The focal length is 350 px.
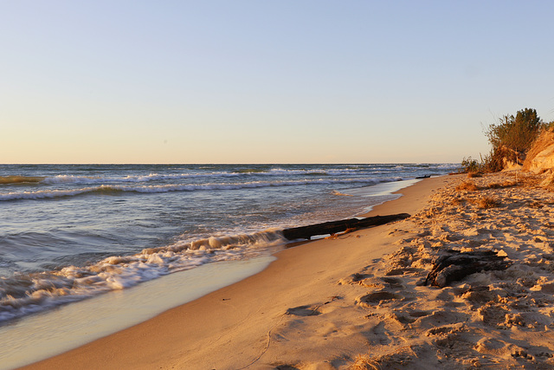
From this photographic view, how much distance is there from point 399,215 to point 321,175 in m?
35.7

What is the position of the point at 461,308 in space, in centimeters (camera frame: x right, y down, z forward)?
(147, 98, 279)

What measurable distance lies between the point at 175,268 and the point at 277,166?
235 ft

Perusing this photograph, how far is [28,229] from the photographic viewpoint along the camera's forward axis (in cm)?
838

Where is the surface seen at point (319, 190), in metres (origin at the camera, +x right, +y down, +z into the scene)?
(2.68, 0.32, 21.98)

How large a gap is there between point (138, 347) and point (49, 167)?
68.5 meters

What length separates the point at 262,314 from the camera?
10.7 ft

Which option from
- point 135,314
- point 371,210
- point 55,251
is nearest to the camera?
point 135,314

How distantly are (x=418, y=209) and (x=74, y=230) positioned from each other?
339 inches

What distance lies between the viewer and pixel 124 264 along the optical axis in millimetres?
5602

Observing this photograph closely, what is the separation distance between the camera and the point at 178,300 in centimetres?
407

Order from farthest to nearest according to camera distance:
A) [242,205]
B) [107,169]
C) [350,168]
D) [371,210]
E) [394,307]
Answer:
1. [350,168]
2. [107,169]
3. [242,205]
4. [371,210]
5. [394,307]

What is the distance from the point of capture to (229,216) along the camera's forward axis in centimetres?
1088

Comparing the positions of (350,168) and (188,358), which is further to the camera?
(350,168)

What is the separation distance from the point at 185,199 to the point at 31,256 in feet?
34.5

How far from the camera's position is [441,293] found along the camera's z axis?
10.3ft

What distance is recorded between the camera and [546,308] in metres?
2.66

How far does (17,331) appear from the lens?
336 cm

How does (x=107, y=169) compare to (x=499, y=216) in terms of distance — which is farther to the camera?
(x=107, y=169)

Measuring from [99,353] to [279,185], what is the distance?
24104 millimetres

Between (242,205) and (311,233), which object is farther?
(242,205)

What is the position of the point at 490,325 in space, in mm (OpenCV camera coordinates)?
(1508, 991, 2486)

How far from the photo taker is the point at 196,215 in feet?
36.7
